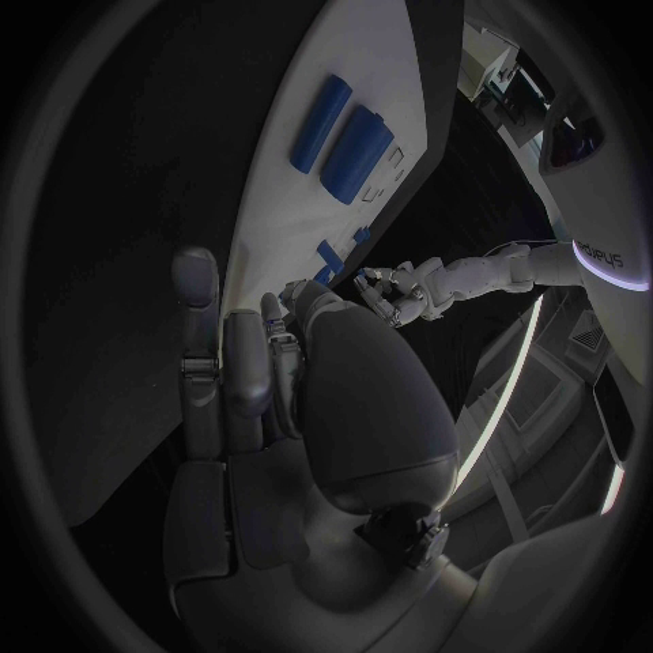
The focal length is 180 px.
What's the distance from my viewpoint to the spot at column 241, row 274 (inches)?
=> About 5.4in from the camera.
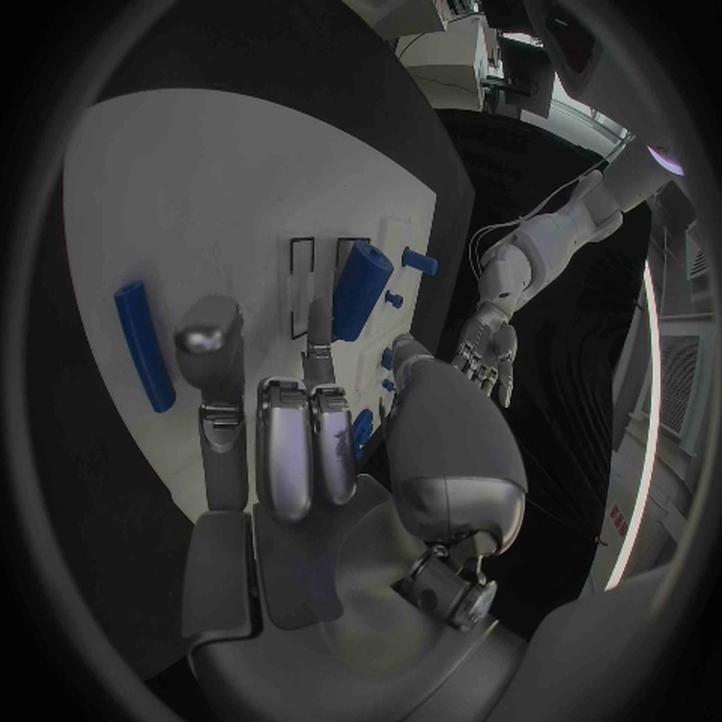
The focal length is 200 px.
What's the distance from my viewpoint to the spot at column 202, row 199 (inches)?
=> About 2.7in from the camera.
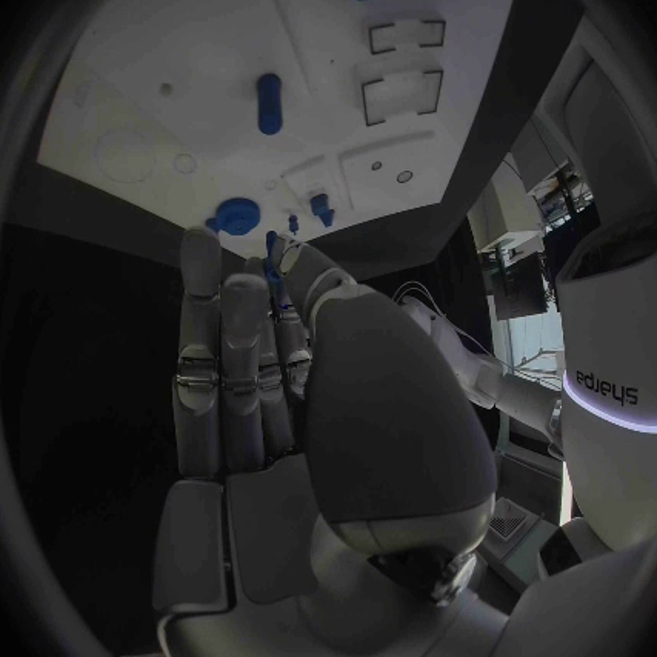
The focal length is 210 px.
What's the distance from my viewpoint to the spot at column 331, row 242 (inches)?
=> About 15.8in from the camera.
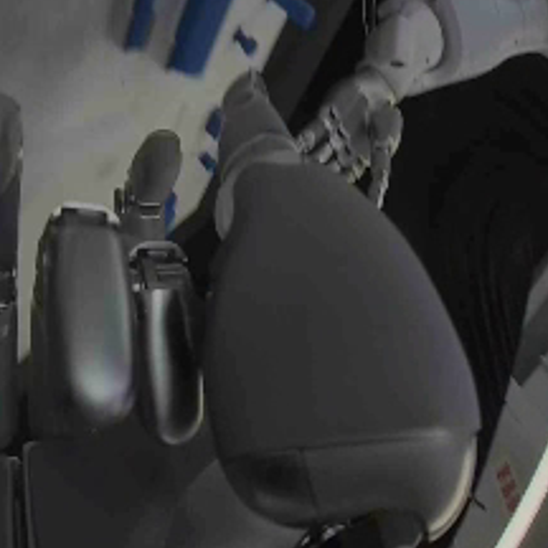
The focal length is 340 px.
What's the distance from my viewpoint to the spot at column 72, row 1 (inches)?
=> About 4.5in from the camera.
